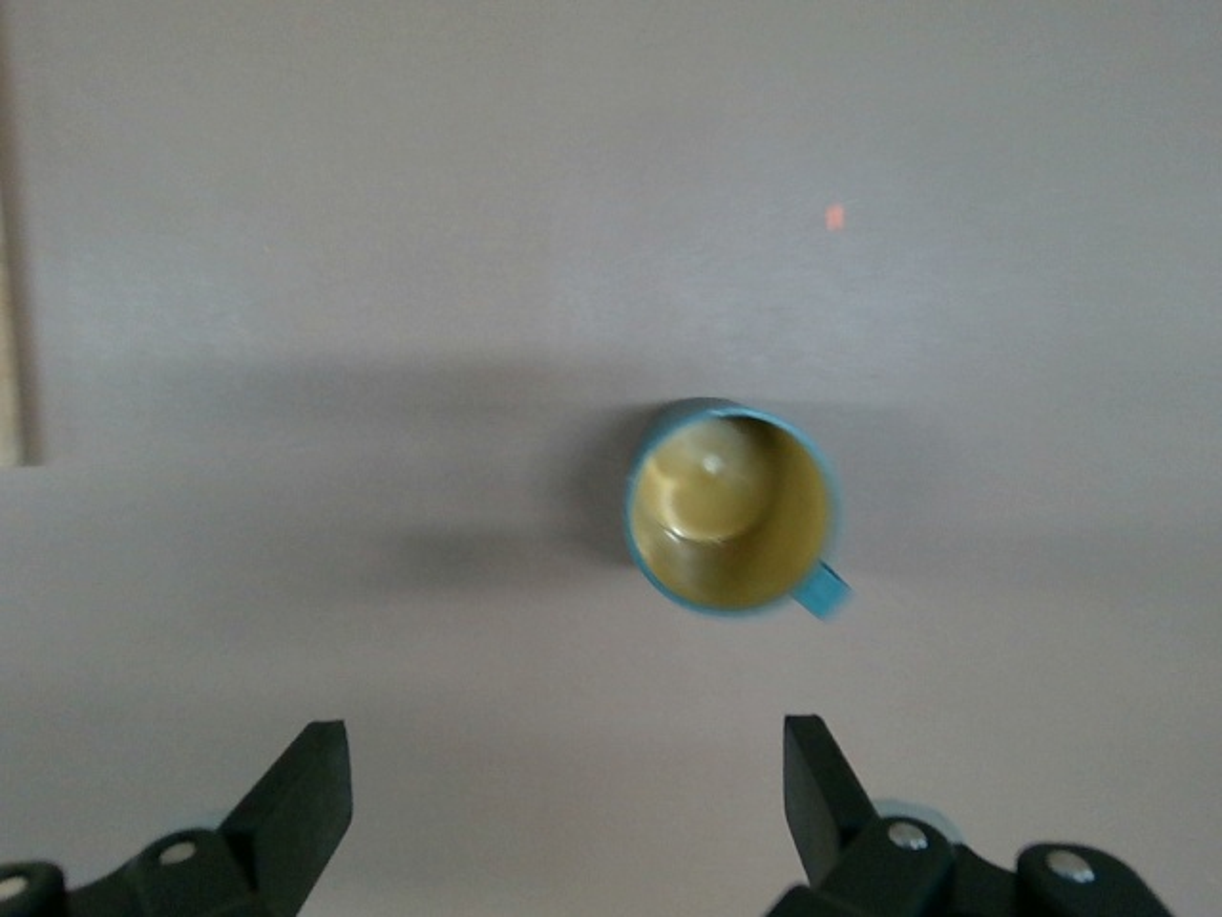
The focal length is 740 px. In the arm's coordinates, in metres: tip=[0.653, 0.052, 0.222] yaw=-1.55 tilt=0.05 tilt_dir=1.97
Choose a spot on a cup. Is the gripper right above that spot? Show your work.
Cup: pixel (732, 507)
Where the gripper would land: (612, 517)
Gap right in the picture: about 0.062 m
Gap up in the picture: about 0.005 m
Picture right, in the arm's axes = (cos(yaw), sin(yaw)) = (cos(-1.55), sin(-1.55)) = (0.021, -1.000)
Picture up, in the arm's axes = (-sin(yaw), cos(yaw)) = (1.000, 0.021)
Move = gap right * picture right + gap up * picture up = 0.062 * (0.021, -1.000) + 0.005 * (1.000, 0.021) = (0.006, -0.062) m
Goal = tip + move = (0.653, 0.052) + (0.006, -0.062) = (0.659, -0.010) m
Distance to move = sqrt(0.006^2 + (-0.062)^2) = 0.062 m
Lined up (within 0.02 m)? 0.062 >= 0.02, so no
